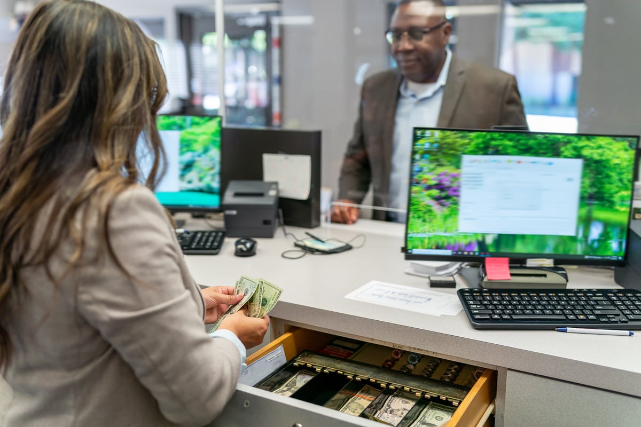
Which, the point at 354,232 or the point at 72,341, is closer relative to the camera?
the point at 72,341

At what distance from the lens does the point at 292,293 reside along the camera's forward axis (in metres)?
1.36

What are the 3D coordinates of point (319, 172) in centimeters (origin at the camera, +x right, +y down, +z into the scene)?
(0, -15, 204)

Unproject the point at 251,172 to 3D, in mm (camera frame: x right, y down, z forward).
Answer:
(-256, -154, 2105)

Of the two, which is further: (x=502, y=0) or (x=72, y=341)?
(x=502, y=0)

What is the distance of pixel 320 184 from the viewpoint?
6.68ft

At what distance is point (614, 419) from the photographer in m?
1.02

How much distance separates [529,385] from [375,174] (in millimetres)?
1766

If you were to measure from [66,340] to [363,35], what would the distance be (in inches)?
127

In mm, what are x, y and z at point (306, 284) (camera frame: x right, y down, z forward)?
(-36, 179, 1432)

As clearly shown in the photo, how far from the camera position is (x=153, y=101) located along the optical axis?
2.89 feet

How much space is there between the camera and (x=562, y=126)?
2791mm

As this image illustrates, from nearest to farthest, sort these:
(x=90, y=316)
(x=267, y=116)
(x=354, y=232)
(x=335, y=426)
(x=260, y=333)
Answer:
(x=90, y=316) → (x=335, y=426) → (x=260, y=333) → (x=354, y=232) → (x=267, y=116)

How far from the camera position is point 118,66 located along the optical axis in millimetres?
801

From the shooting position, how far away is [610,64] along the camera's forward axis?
246 cm

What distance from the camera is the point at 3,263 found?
76 cm

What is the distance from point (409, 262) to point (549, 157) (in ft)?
1.56

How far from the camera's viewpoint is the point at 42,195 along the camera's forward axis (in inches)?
29.8

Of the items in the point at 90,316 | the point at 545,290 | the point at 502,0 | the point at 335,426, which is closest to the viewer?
the point at 90,316

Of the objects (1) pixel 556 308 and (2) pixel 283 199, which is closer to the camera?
(1) pixel 556 308

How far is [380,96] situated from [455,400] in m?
1.84

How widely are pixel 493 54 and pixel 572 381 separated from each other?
9.80 ft

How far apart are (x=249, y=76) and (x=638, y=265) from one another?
15.5ft
